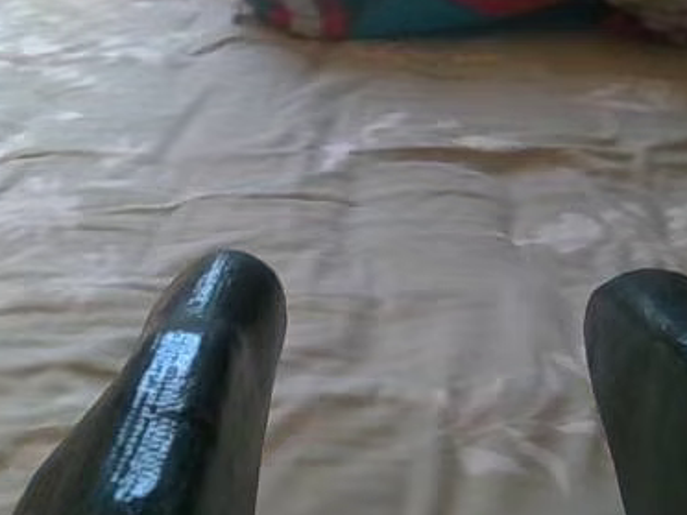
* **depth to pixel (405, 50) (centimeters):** 89
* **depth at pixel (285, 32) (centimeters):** 91
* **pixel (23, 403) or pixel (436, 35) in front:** pixel (23, 403)
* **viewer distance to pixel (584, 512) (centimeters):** 38
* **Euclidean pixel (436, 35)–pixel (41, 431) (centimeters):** 70
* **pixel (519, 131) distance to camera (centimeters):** 75
